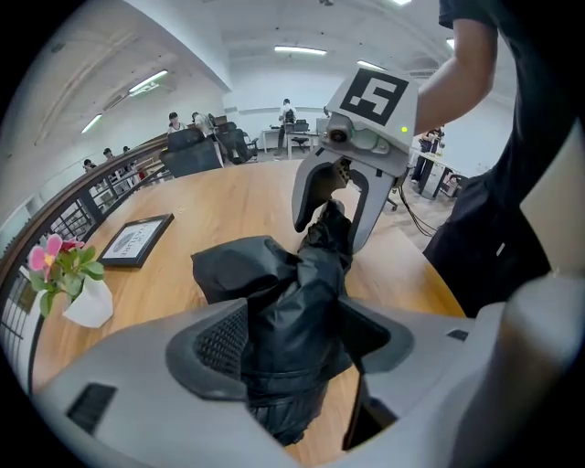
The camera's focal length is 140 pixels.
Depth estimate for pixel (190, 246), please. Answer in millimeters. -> About 213 mm
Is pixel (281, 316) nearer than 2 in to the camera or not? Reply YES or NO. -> NO
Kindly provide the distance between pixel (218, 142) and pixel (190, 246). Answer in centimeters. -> About 269.6 cm
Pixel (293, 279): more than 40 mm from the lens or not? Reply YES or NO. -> YES
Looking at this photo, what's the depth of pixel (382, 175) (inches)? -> About 4.8 in
